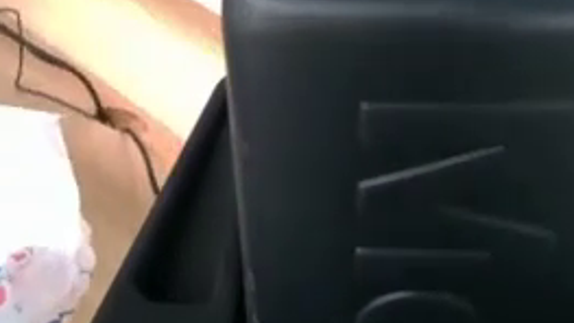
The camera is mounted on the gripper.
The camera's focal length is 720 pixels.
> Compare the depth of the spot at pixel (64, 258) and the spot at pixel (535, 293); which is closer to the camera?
The spot at pixel (535, 293)
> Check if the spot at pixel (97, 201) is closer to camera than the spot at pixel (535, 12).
Nope
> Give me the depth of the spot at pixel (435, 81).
Around 0.053m
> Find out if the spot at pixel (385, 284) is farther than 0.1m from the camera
Nope
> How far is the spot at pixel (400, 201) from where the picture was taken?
Around 0.060m
